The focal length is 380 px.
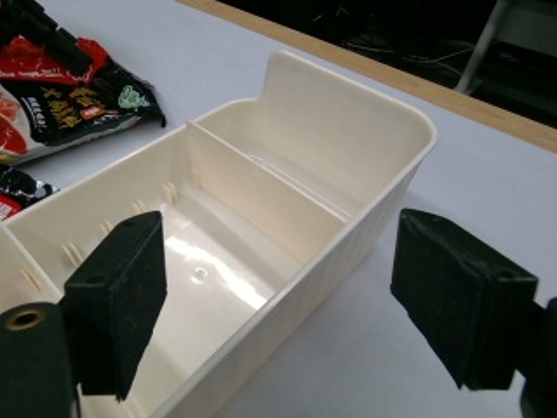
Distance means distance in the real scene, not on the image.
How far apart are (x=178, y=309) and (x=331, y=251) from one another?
11.1 centimetres

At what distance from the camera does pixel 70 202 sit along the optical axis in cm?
20.6

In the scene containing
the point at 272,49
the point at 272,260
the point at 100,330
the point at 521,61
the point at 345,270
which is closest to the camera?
the point at 100,330

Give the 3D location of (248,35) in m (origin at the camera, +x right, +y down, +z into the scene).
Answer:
(-0.038, -0.213, 0.462)

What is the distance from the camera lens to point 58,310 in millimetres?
62

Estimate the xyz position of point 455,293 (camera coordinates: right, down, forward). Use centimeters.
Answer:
(3.4, 1.6, 7.6)

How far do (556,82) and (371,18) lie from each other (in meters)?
0.915

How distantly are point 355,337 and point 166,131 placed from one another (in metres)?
0.229

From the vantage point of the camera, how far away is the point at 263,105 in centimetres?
27.4

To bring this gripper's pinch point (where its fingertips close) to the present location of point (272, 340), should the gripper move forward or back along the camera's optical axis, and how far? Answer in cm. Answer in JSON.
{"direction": "forward", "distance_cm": 5.7}

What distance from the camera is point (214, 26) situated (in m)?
0.472

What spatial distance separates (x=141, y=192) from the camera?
243mm

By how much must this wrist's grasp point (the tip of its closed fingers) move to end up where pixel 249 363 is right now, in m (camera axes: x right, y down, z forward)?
(-0.012, 0.059, 0.047)

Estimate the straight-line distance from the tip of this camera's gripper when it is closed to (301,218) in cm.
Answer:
10.5

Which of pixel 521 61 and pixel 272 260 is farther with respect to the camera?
pixel 521 61

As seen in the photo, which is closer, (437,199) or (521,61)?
(437,199)

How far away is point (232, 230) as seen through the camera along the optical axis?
0.838 feet

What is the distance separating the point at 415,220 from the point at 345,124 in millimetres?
158

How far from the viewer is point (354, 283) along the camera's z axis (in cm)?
24.1

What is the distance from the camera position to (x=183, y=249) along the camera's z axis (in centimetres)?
24.3

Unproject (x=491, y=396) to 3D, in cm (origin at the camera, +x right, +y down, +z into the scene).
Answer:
(11.0, 9.7, 20.4)

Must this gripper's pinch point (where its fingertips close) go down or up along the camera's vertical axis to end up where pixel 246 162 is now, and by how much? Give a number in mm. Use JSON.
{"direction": "up", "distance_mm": 34}

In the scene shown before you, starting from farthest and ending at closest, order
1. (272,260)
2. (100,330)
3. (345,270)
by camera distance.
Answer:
(272,260) > (345,270) > (100,330)

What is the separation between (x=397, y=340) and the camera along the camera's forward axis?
8.62 inches

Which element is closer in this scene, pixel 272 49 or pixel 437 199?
pixel 437 199

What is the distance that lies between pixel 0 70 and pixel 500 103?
5.902 ft

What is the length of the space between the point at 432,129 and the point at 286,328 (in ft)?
0.400
